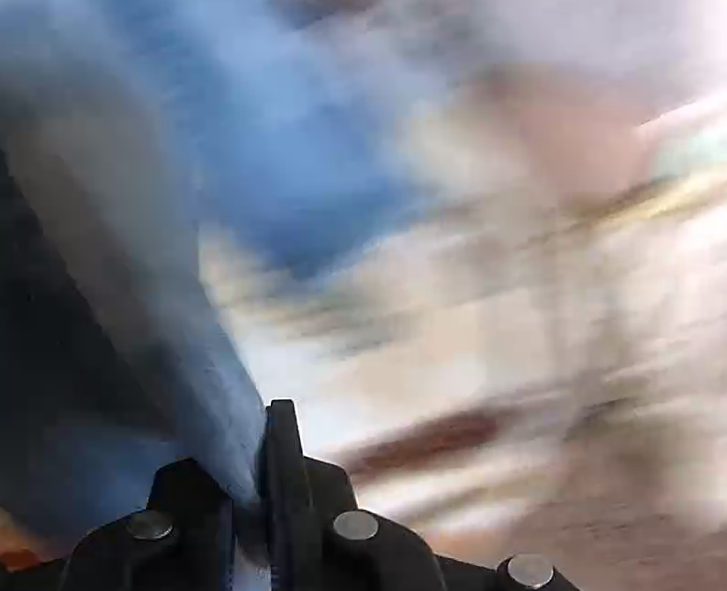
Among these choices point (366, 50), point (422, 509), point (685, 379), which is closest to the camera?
point (422, 509)

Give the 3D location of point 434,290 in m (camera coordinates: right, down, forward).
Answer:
(0.055, -0.003, 0.434)

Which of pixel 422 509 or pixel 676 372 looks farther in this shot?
pixel 676 372

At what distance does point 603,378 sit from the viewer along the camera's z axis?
0.54m

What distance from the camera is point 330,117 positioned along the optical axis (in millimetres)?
367

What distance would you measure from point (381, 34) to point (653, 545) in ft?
1.59

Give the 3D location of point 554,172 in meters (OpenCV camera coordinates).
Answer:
(0.201, -0.122, 0.551)

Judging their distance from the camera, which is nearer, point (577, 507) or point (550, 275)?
point (577, 507)

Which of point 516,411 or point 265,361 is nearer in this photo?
point 265,361

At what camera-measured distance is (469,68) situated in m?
0.52

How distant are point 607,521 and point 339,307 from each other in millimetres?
298

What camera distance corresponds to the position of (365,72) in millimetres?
421

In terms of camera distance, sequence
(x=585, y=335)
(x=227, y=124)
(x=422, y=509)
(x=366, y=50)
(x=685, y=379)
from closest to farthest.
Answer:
(x=227, y=124)
(x=422, y=509)
(x=366, y=50)
(x=685, y=379)
(x=585, y=335)

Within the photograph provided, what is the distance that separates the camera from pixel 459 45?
463 mm

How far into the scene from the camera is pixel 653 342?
0.51 meters

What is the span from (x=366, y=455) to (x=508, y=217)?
293mm

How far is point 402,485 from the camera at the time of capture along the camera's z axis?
1.225 feet

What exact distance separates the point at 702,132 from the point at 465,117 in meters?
0.28

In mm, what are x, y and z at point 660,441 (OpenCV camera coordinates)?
(287, 137, 470)

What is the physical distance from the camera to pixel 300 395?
32.8 centimetres

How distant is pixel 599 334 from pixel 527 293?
95 mm

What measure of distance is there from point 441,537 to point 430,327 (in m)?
0.15

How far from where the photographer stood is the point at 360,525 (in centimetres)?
7.6
